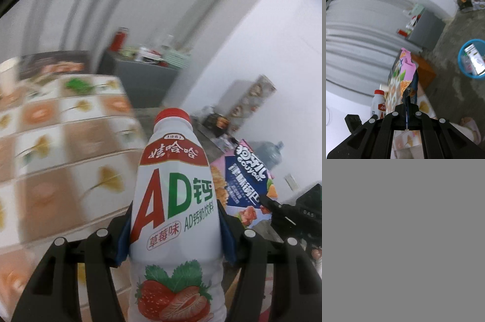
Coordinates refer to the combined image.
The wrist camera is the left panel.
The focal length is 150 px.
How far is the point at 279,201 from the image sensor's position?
1272mm

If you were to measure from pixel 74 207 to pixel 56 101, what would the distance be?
255 millimetres

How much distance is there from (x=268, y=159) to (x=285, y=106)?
55.3 centimetres

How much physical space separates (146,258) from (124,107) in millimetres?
348

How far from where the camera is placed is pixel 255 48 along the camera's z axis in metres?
0.948

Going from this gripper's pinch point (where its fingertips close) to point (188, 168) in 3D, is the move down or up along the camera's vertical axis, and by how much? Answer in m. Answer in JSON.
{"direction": "up", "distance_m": 0.035}

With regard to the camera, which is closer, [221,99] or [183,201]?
[183,201]

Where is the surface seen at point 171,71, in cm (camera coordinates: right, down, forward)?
(6.6, -68.0, 101.2)

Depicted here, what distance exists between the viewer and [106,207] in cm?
19.6

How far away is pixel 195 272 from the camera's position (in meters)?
0.062

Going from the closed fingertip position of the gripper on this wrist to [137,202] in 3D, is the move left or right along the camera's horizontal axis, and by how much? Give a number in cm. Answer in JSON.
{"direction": "left", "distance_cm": 2.6}

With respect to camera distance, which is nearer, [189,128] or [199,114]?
[189,128]

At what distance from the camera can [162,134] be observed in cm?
12.1

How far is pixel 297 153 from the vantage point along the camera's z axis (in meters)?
1.023

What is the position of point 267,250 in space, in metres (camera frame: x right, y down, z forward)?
(0.056, 0.048, 0.056)

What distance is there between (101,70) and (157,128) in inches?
42.05

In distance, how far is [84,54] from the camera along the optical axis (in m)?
0.582

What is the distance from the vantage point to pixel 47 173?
0.183 m

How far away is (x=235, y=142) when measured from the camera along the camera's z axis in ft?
4.416

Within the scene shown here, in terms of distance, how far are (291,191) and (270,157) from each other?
0.542 meters

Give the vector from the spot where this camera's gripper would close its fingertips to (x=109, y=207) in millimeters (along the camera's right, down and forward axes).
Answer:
(-84, 24, 69)

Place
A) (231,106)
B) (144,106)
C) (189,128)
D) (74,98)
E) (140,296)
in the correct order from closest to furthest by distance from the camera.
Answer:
(140,296) < (189,128) < (74,98) < (144,106) < (231,106)

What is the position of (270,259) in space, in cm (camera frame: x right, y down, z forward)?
(5.7, 5.3, 5.2)

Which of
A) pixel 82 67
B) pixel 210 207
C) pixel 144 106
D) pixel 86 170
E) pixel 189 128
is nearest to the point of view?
pixel 210 207

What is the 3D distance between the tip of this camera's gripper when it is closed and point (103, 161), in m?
0.160

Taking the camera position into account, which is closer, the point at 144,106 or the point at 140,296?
the point at 140,296

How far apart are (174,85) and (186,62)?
0.254 meters
